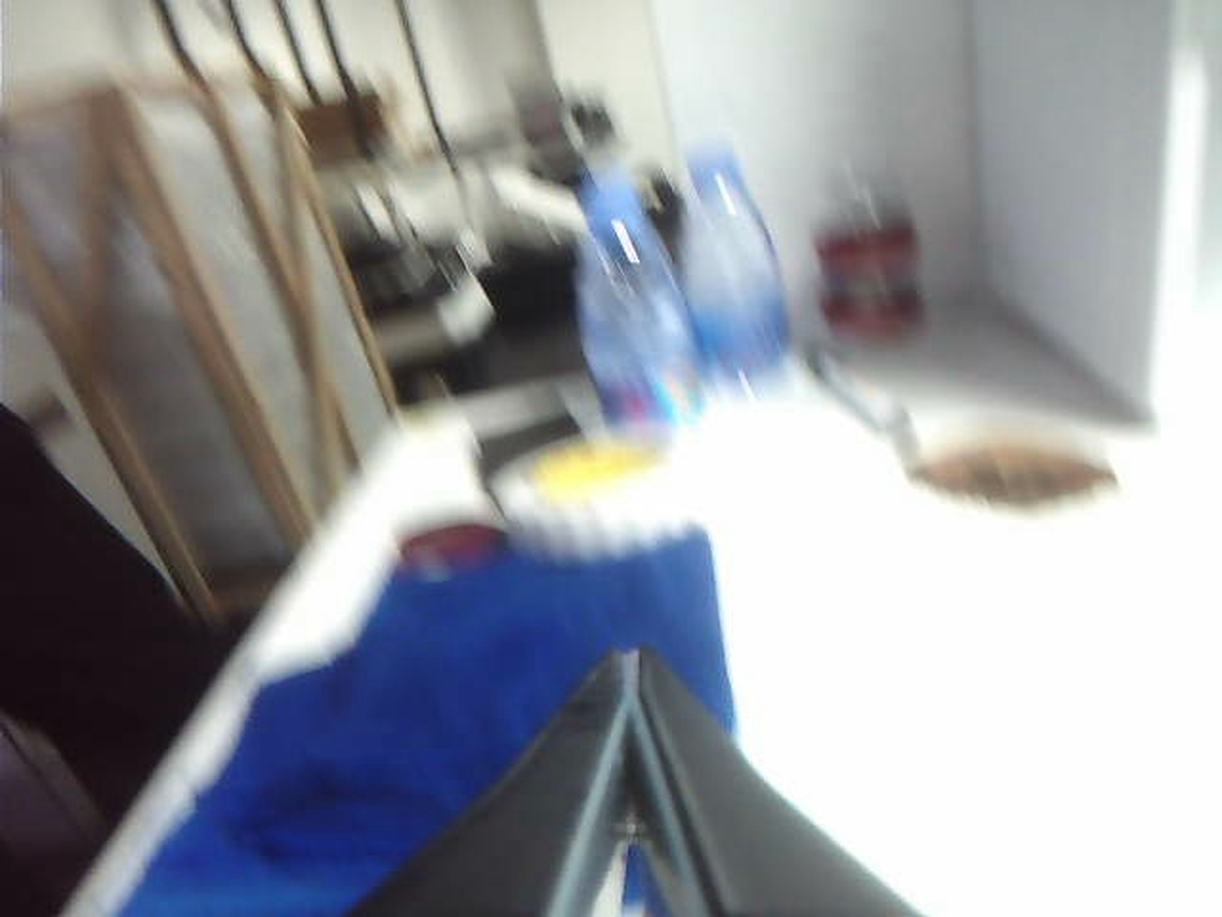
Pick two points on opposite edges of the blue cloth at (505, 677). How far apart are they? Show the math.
Real span ~ 23.4 cm
Edge pixels: (168, 839), (713, 578)
Apparent span = sqrt((713 - 168)**2 + (839 - 578)**2) = 604 px
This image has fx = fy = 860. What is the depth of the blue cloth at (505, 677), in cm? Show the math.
Depth = focal length * real span / apparent span = 860 * 23.4 / 604 = 33.3 cm
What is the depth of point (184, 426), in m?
1.84
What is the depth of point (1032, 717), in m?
0.30
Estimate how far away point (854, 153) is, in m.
0.59
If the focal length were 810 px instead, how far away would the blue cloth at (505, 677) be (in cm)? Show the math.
Depth = focal length * real span / apparent span = 810 * 23.4 / 604 = 31.4 cm
